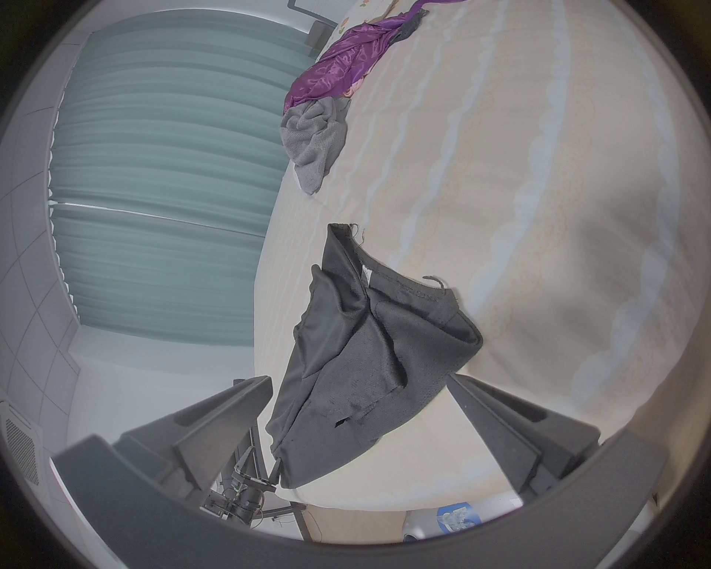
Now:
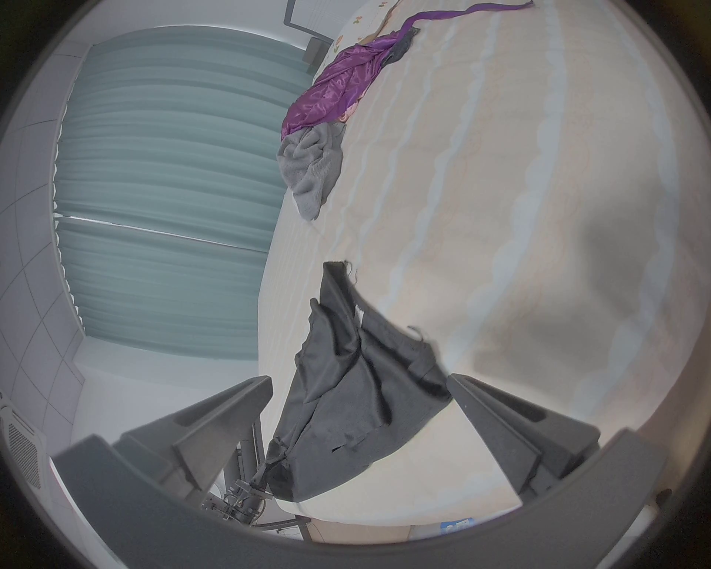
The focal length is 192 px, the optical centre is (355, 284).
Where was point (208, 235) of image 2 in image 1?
[204, 219]
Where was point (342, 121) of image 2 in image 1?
[347, 96]
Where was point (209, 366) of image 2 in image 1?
[205, 352]
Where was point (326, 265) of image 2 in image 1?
[330, 226]
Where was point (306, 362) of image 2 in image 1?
[305, 334]
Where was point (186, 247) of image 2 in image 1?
[182, 231]
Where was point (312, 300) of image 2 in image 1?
[314, 266]
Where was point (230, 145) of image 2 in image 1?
[228, 126]
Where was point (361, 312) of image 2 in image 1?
[369, 272]
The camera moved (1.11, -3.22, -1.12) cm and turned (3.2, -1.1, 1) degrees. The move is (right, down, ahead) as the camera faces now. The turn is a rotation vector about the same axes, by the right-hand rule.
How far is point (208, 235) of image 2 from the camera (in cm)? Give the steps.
In image 1: (204, 219)
Lens distortion: too large to triangulate
Depth ≈ 136.5 cm
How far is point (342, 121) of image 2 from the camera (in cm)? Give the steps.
In image 1: (347, 96)
Lens distortion: too large to triangulate
Depth ≈ 36.9 cm
